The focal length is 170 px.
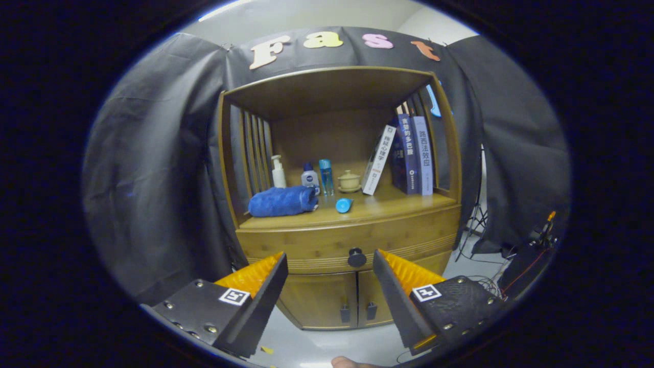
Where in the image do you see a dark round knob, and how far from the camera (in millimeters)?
(356,257), 275 millimeters

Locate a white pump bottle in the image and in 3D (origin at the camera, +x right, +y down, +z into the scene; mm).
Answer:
(277, 172), at (-186, -74, 566)

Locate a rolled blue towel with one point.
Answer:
(282, 201)

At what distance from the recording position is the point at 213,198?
0.665 m

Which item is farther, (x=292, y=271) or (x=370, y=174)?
(x=370, y=174)

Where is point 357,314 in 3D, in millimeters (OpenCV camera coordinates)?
(86, 447, 380)

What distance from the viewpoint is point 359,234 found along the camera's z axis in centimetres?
31.4

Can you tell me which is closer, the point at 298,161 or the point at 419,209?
the point at 419,209

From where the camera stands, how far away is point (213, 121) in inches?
24.45

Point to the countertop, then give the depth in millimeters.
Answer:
(388, 205), 384 millimeters

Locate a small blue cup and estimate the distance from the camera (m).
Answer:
(344,205), 0.367 m

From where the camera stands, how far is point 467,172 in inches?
28.07

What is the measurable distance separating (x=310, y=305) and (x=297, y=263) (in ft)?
0.655

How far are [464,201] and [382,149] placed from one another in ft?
2.436

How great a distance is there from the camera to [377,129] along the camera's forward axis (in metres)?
0.629

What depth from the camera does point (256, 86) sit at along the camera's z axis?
0.294 meters

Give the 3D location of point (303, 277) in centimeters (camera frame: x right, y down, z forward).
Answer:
(-6.4, 23.3, 33.9)

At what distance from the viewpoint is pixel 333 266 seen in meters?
0.325

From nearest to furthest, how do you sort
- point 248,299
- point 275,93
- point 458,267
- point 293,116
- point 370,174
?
point 248,299 < point 275,93 < point 370,174 < point 293,116 < point 458,267

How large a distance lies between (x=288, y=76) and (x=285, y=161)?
426 mm

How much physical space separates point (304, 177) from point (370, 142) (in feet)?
1.019

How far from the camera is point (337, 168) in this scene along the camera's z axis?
0.665 meters

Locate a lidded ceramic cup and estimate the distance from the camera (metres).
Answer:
(349,181), 0.559 metres
